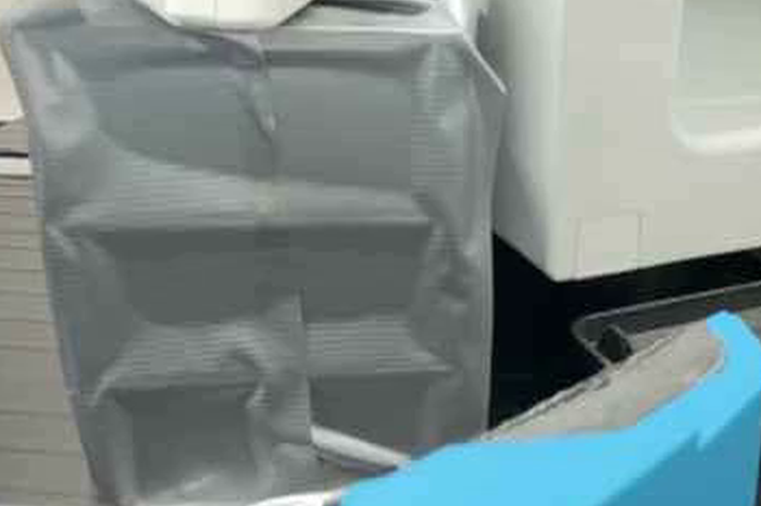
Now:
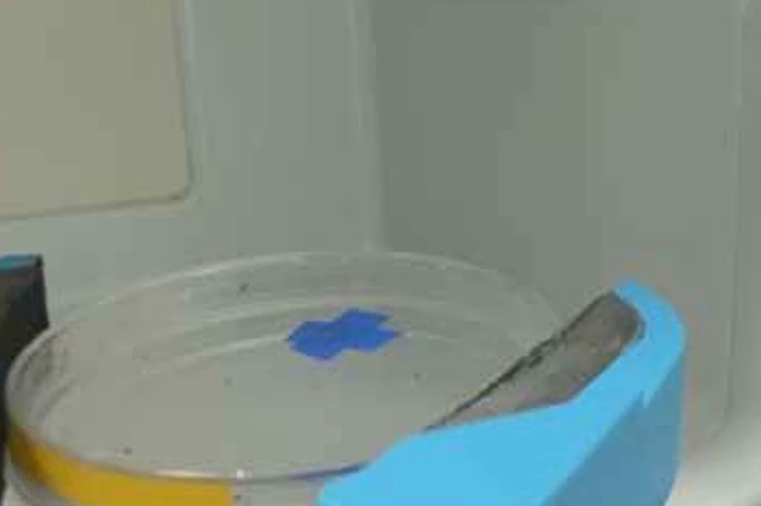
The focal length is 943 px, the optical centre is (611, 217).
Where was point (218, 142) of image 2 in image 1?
out of view
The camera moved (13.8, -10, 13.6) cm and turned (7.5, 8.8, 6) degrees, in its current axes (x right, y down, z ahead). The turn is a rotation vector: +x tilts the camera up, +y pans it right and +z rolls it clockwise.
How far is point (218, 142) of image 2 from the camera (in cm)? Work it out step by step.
In image 1: out of view, so can't triangulate
Depth ≈ 39.0 cm
